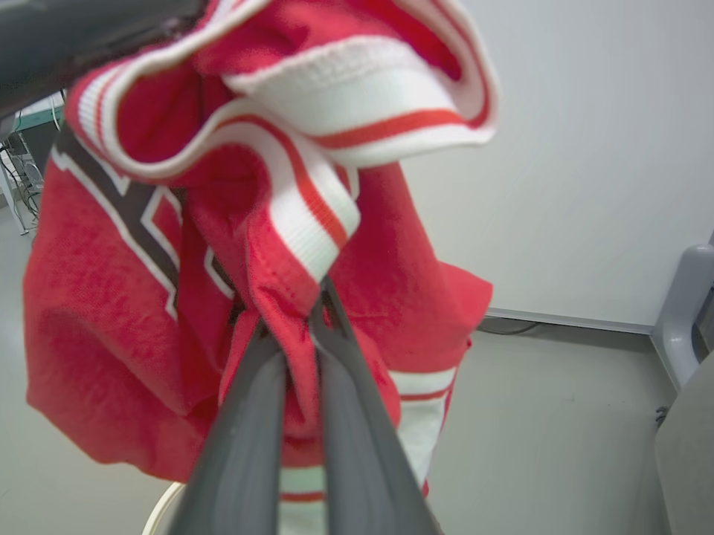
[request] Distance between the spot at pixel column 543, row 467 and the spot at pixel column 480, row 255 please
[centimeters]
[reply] 34.7
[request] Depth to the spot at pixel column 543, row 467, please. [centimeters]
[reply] 56.3
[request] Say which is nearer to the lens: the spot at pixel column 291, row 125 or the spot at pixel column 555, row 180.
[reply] spot at pixel column 291, row 125
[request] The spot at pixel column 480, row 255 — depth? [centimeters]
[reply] 69.2
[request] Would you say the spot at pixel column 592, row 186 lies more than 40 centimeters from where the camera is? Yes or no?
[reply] yes
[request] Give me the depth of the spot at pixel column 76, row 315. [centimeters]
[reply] 7.5
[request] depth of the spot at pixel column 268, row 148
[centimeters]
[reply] 7.7
